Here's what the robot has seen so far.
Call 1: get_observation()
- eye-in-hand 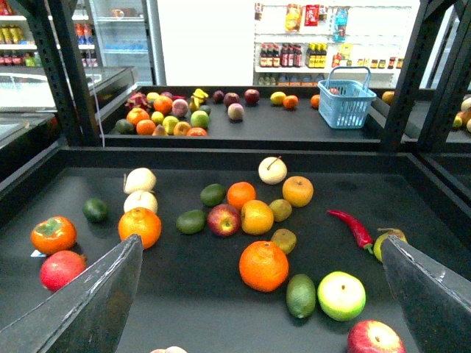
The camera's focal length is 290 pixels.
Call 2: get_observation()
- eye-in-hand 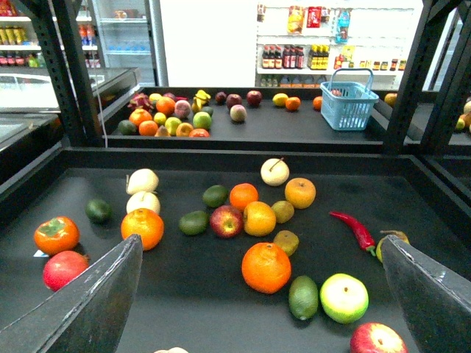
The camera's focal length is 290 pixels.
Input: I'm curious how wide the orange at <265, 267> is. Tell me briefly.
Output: Something like 9.8 centimeters.
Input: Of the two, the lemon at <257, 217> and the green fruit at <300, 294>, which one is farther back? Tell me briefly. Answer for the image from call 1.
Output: The lemon lies farther out.
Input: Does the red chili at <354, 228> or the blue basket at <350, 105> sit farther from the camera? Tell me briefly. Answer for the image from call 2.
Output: The blue basket is further away.
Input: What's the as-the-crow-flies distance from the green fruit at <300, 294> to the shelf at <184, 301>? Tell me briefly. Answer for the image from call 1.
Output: It comes to 22.4 centimeters.
